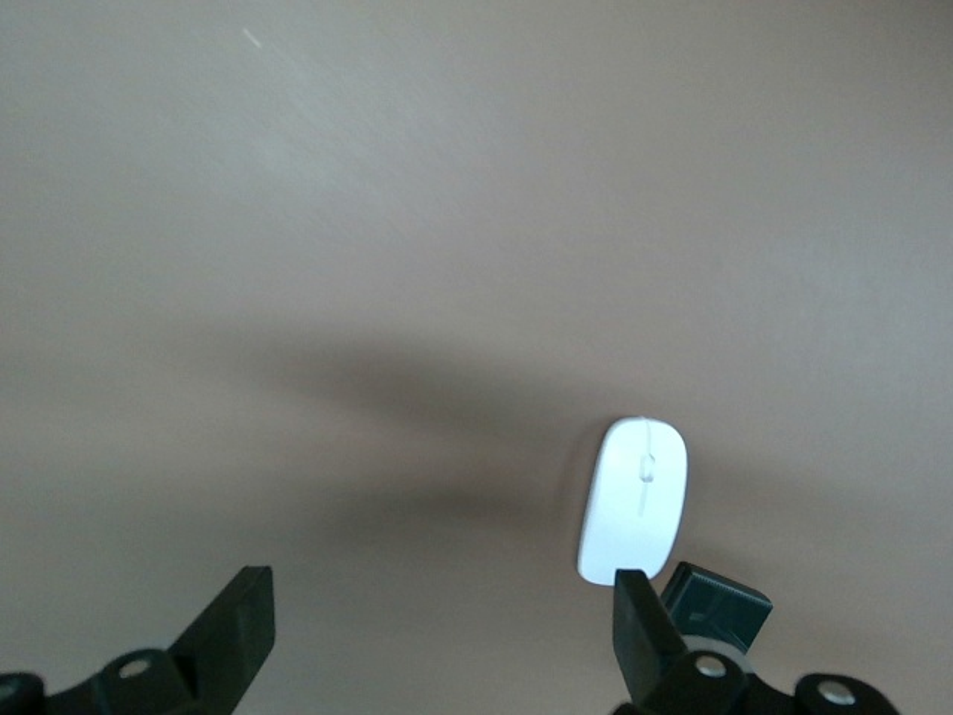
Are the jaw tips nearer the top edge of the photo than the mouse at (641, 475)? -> No.
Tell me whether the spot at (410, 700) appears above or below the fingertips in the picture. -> Below.
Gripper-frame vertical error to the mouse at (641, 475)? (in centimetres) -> 2.3 cm down.
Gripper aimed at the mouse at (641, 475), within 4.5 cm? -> No.
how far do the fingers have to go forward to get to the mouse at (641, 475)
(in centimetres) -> 18.7 cm.
